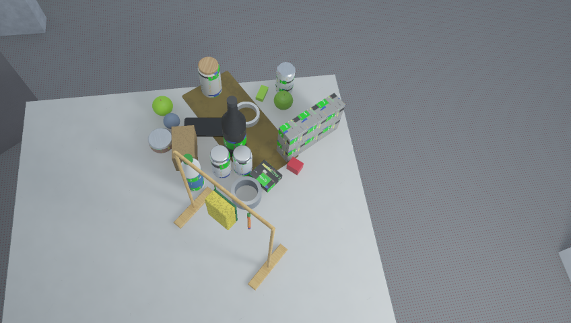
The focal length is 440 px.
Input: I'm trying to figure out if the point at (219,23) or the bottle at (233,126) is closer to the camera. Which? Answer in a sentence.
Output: Comparing the point at (219,23) and the bottle at (233,126), the smaller distance from the camera belongs to the bottle at (233,126).
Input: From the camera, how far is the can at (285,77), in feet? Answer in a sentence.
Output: The z-distance from the camera to the can at (285,77) is 5.1ft.
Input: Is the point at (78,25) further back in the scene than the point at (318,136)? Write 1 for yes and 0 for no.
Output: 1
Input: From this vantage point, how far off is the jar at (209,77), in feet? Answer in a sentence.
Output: The camera is separated from the jar at (209,77) by 5.0ft.
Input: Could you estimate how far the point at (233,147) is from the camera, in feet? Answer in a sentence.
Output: The range from the camera to the point at (233,147) is 4.8ft.
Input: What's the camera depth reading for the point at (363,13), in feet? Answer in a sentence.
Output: The camera is separated from the point at (363,13) by 9.2ft.
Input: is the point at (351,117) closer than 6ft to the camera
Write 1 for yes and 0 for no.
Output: 0
